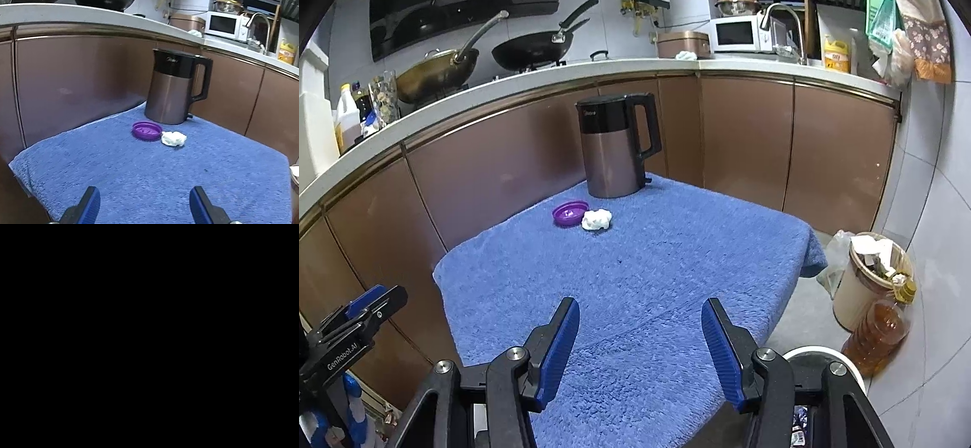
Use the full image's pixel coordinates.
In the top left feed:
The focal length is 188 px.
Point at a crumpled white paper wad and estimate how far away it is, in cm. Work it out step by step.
Pixel: (174, 138)
Edges: (160, 139), (186, 139)
Apparent size = 186 - 160 = 26 px
Actual size: about 6.9 cm
Depth = focal length * actual size / apparent size = 188 * 6.9 / 26 = 49.9 cm
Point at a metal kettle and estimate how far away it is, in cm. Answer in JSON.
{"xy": [174, 86], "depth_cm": 57.0}
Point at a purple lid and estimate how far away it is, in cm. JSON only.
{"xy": [146, 131], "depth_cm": 54.4}
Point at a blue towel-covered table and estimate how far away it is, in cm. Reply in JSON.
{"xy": [147, 194], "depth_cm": 33.8}
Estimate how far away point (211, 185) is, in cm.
37.4
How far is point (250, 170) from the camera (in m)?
0.435
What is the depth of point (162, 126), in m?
0.599
